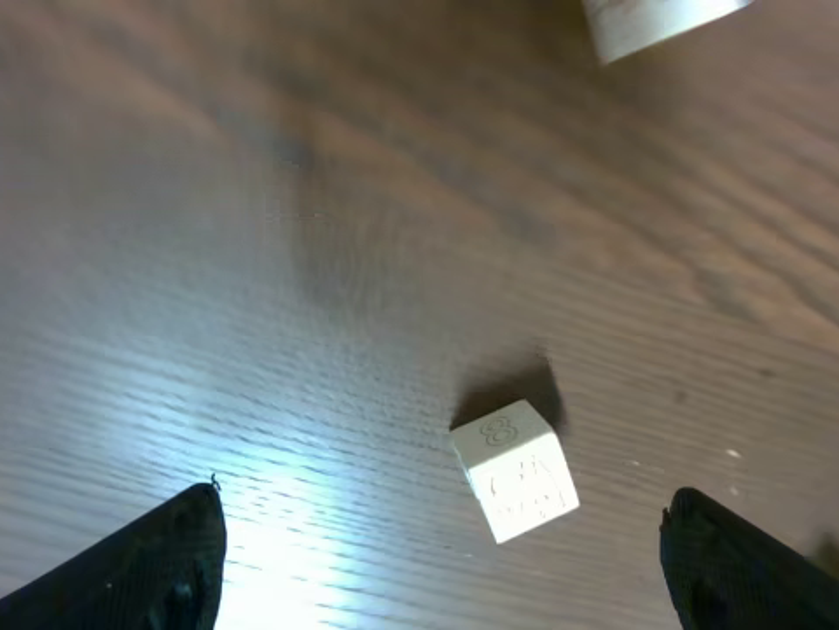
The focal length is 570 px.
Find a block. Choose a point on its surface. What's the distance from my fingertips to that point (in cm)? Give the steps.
Where the fingertips would meet: pixel (439, 517), depth ~ 9.5 cm
Block: pixel (507, 445), depth ~ 18.1 cm
Forward = object depth - fingertip depth = 18.1 - 9.5 = 8.6 cm
Right of the fingertips ~ 2.1 cm
Down from the fingertips ~ 0.8 cm
Total distance = sqrt(forward**2 + right**2 + down**2) = sqrt(8.6**2 + 2.1**2 + 0.8**2) = 8.9 cm
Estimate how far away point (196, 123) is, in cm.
16.6
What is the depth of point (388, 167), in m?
0.180
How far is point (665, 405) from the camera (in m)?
0.221
